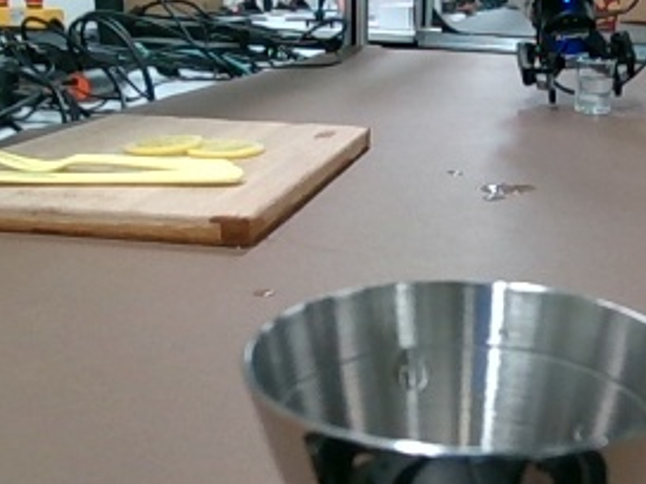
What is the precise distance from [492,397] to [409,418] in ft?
0.036

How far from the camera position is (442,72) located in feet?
4.782

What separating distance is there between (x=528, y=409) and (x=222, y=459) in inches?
8.29

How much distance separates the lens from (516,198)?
2.137 feet

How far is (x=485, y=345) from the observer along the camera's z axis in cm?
11.5

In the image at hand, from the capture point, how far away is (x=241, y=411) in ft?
1.112

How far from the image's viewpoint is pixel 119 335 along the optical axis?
40.9cm

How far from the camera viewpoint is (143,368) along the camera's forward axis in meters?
0.376

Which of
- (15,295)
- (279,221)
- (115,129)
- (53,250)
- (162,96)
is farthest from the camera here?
(162,96)

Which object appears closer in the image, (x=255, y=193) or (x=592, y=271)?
(x=592, y=271)

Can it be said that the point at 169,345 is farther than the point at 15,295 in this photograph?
No

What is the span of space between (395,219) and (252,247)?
110mm

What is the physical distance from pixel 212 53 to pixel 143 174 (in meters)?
0.864

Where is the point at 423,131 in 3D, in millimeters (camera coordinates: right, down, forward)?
(101, -108, 912)

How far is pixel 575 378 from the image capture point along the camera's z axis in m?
0.107

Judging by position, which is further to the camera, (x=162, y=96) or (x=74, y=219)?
(x=162, y=96)

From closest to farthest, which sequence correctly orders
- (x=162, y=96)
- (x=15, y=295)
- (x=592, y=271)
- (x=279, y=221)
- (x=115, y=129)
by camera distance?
1. (x=15, y=295)
2. (x=592, y=271)
3. (x=279, y=221)
4. (x=115, y=129)
5. (x=162, y=96)

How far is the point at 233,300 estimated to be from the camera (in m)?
0.451

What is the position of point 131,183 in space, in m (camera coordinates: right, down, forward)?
(-0.117, -0.036, 0.605)

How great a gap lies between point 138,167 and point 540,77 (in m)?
0.661

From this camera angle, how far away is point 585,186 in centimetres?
69.7

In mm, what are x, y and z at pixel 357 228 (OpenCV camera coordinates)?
(22, -8, 572)

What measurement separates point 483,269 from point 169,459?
0.793 ft
